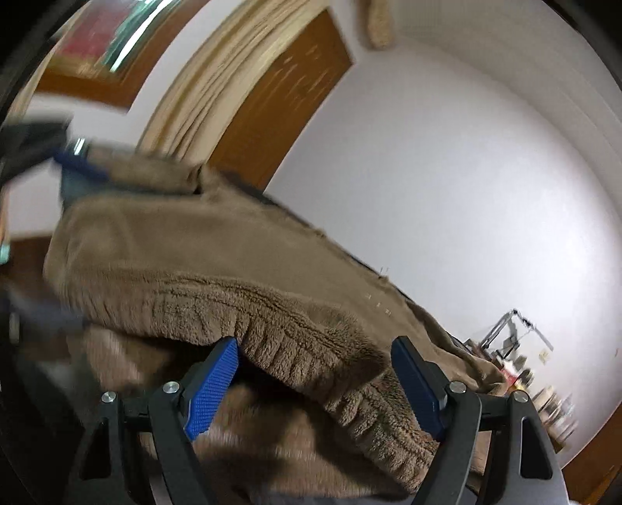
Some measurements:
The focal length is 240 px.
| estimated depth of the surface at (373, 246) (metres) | 1.69 |
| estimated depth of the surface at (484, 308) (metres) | 1.44 |
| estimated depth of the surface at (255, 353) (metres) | 0.11 |
